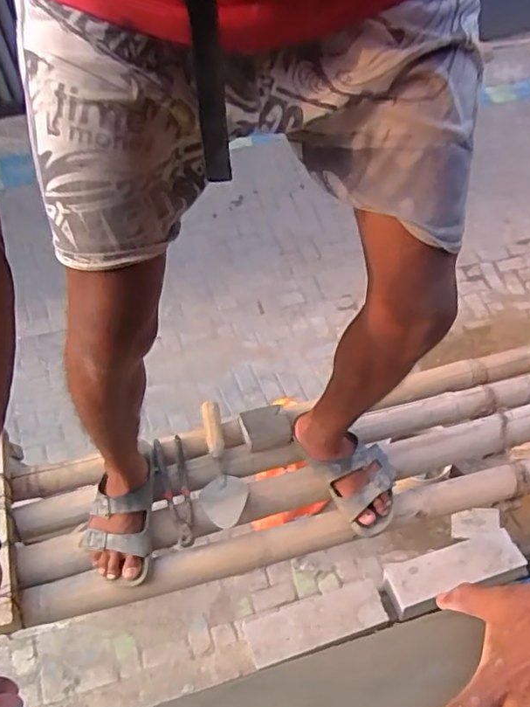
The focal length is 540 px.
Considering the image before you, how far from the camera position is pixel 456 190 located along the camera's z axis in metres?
0.561

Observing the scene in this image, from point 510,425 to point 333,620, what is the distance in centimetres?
129.3

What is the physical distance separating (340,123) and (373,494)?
55.9cm

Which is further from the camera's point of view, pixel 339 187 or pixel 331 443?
pixel 331 443

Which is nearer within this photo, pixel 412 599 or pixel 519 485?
pixel 519 485

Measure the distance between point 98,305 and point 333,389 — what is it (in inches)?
15.19

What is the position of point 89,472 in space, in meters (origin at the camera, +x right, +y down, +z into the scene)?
(-0.314, 0.227, 0.979)

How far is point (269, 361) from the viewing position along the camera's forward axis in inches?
114.00

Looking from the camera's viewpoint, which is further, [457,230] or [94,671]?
[94,671]

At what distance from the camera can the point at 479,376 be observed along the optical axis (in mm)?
1098

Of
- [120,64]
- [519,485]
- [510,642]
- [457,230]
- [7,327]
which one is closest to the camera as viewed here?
[510,642]

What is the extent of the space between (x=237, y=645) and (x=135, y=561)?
54.56 inches

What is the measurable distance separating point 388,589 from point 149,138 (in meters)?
1.923

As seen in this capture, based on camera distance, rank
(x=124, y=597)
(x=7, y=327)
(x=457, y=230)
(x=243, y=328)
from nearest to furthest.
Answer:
(x=7, y=327), (x=457, y=230), (x=124, y=597), (x=243, y=328)

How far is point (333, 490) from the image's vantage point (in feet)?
2.982

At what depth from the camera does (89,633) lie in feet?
6.633

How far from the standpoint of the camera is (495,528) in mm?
2159

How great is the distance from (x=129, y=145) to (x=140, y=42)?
0.228 ft

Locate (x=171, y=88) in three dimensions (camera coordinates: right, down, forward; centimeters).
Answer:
(-7.4, -20.1, 54.7)

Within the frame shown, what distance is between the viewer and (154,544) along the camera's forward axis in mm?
879

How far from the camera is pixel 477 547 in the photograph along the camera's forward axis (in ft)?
6.821

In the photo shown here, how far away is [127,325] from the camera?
0.586 meters

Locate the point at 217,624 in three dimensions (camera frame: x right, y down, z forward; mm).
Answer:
(-195, 1111, 2017)
